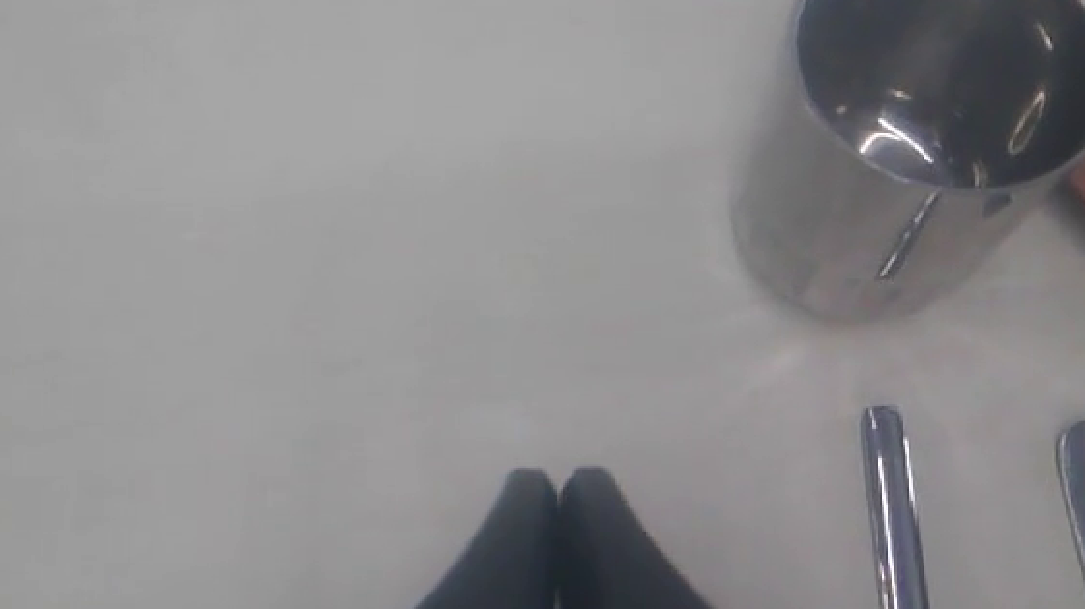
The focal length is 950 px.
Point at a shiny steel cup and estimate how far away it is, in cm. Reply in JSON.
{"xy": [952, 70], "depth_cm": 25.4}
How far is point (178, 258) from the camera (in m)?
0.282
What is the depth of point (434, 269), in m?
0.280
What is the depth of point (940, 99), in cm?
26.5
